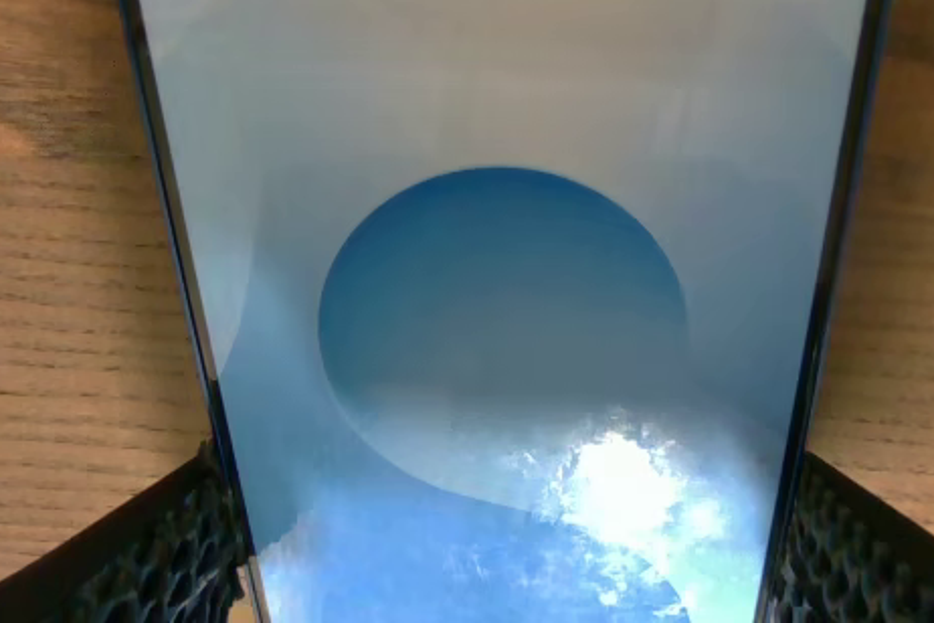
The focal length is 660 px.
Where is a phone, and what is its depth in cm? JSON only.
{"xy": [504, 100], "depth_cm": 6.8}
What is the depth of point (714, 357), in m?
0.08
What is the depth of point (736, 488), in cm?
8.6
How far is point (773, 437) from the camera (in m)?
0.08
